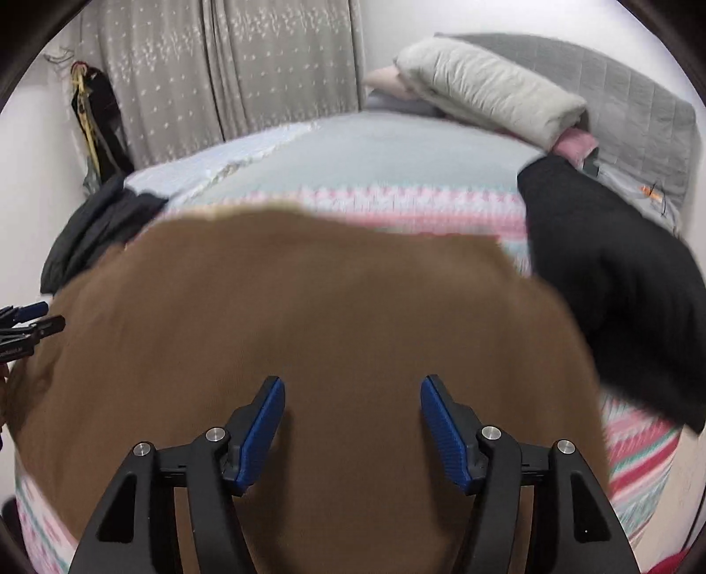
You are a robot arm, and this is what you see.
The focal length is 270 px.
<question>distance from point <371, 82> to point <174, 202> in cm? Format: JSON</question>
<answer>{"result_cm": 131.2}</answer>
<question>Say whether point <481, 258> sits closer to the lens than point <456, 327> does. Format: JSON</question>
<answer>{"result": false}</answer>
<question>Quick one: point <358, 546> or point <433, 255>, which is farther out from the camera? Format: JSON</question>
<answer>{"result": "point <433, 255>"}</answer>
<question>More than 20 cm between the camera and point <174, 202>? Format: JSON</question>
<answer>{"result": true}</answer>
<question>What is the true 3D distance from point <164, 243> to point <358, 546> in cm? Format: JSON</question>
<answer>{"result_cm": 30.1}</answer>
